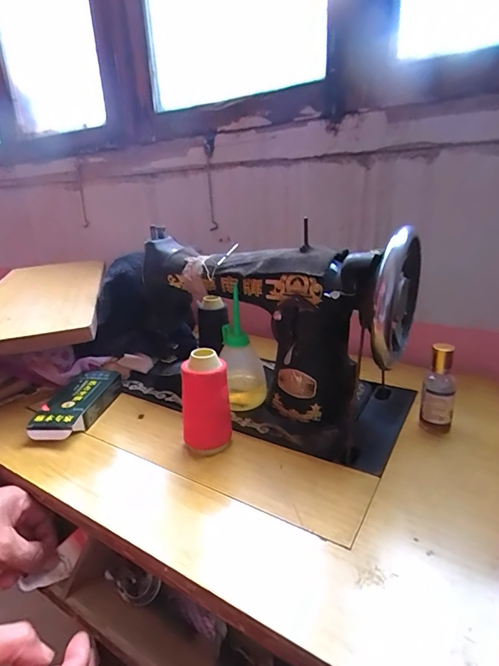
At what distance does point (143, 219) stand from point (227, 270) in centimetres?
40.8

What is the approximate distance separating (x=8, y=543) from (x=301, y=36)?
69.3 centimetres

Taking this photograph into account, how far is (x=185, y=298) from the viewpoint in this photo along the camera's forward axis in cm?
55.8

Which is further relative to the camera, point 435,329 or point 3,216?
point 3,216

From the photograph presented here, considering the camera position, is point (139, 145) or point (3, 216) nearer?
point (139, 145)

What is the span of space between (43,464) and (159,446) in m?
0.115

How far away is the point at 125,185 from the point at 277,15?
1.287 feet

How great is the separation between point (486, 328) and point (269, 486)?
409 millimetres

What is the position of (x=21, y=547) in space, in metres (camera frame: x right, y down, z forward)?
(-0.195, 0.183, 0.332)

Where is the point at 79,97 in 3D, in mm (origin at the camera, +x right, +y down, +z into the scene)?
(-339, -470, 778)

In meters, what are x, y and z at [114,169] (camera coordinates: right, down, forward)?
(-0.268, -0.325, 0.774)

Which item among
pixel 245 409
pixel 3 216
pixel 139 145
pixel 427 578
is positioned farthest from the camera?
pixel 3 216

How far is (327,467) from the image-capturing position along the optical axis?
38.1 centimetres

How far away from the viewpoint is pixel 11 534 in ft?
1.085

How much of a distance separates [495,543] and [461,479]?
0.227ft

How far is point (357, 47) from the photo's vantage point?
42.8cm

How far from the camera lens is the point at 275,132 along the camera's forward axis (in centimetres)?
58.3

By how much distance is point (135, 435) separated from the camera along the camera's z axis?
442 mm

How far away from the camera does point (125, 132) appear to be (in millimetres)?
725

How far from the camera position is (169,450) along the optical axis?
16.25 inches

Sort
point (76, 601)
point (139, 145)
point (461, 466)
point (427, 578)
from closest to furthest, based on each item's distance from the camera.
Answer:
point (427, 578), point (76, 601), point (461, 466), point (139, 145)

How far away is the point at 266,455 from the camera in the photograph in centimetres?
40.0

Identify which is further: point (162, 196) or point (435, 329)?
point (162, 196)
